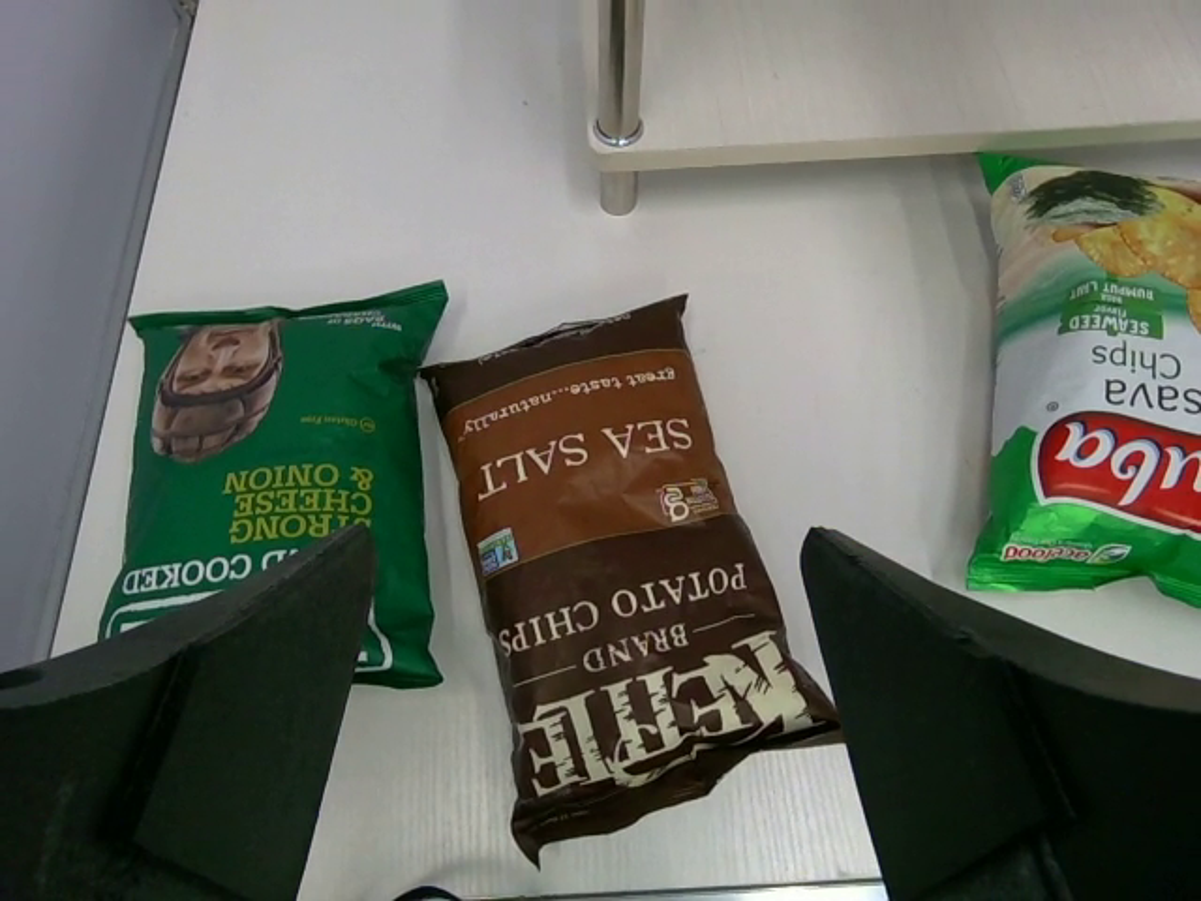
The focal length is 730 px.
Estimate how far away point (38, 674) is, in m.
0.077
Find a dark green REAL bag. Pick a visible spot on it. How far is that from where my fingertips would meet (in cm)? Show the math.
Where the fingertips would meet: at (594, 552), depth ≈ 14.9 cm
Dark green REAL bag: at (282, 470), depth ≈ 36.0 cm
Forward = object depth - fingertip depth = 36.0 - 14.9 = 21.1 cm
Right of the fingertips ≈ -15.7 cm
Down from the fingertips ≈ -1.3 cm
Straight-line distance = sqrt(forward^2 + right^2 + down^2) = sqrt(21.1^2 + (-15.7)^2 + (-1.3)^2) = 26.3 cm
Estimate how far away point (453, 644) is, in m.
0.398
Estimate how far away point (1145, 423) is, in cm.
36.0
